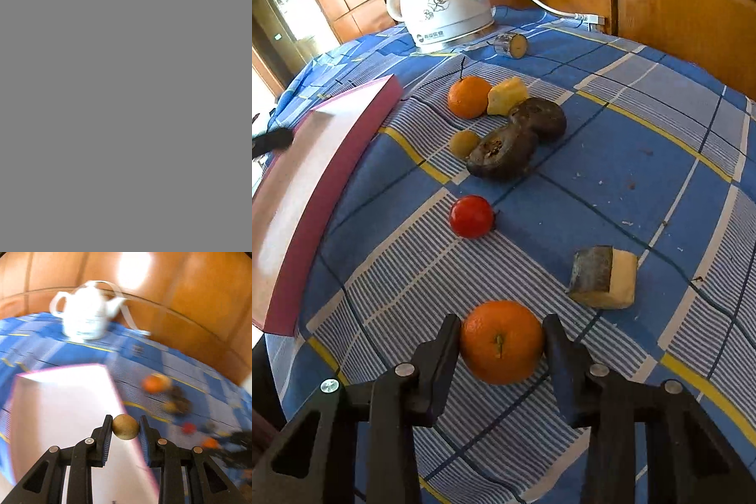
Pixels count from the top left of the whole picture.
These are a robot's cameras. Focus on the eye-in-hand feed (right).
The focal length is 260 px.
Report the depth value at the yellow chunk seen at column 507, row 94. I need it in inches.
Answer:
7.2
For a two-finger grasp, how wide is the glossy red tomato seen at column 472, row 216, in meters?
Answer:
0.026
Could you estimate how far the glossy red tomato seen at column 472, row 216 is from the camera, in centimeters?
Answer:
14.4
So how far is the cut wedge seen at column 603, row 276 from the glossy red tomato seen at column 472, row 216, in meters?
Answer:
0.078
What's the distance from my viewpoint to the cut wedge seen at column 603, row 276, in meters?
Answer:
0.106
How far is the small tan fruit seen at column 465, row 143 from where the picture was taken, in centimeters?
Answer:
17.3
